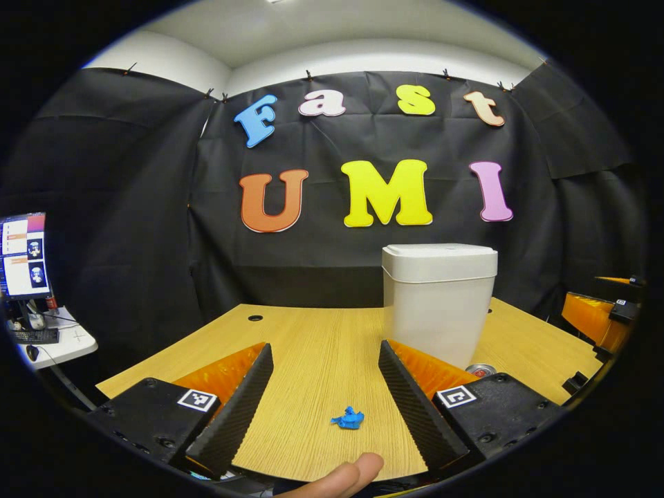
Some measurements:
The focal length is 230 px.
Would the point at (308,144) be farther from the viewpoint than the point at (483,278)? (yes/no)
yes

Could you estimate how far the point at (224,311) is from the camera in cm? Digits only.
83.9

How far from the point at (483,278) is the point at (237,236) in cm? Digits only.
82.9

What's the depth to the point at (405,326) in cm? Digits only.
30.3

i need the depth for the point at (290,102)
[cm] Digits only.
83.4

